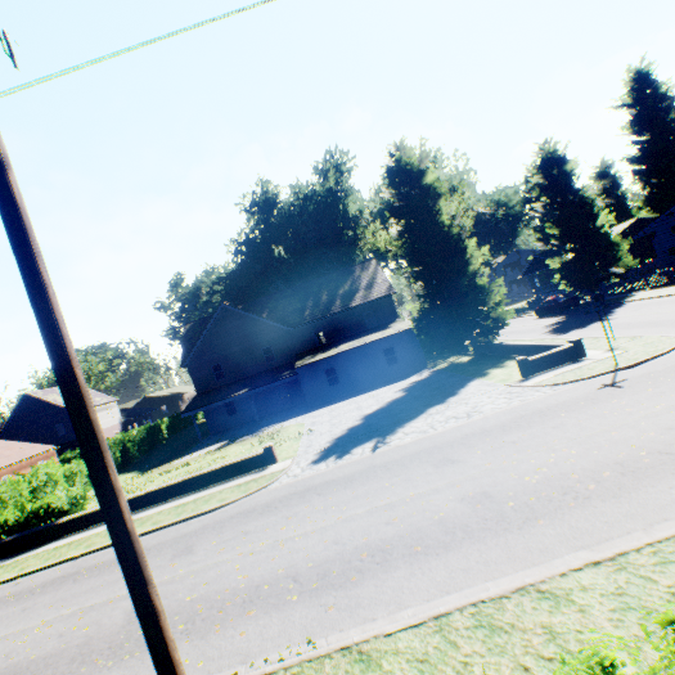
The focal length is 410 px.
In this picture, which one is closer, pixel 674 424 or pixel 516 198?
pixel 674 424

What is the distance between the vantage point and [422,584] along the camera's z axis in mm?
6965

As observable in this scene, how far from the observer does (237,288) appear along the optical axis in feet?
164

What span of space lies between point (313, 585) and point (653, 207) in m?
65.7

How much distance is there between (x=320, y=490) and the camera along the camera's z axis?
13.1 metres

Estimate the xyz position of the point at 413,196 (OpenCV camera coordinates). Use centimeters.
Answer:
(501, -947, 2789)

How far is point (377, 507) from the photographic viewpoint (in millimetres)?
10497

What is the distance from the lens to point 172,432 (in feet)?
160

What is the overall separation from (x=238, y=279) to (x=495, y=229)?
4381 centimetres

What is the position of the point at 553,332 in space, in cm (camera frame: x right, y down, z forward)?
(1506, -36, 2938)

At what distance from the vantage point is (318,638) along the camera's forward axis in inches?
255

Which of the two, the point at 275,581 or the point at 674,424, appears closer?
the point at 275,581

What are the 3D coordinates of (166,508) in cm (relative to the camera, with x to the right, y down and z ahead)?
(-716, 713, 1682)

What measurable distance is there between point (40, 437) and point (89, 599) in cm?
5304

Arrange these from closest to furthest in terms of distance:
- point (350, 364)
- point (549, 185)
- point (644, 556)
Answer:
point (644, 556), point (350, 364), point (549, 185)

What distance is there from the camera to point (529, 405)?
14593mm

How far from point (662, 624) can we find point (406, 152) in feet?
101

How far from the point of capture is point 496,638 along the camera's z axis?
5267 millimetres

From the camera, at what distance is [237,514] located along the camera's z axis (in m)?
13.4

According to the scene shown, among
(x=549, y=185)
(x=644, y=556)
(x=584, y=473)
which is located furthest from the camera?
(x=549, y=185)

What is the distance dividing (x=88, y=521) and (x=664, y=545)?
67.6 ft

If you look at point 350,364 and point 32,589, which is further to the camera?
point 350,364

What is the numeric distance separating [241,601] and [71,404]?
21.9 feet
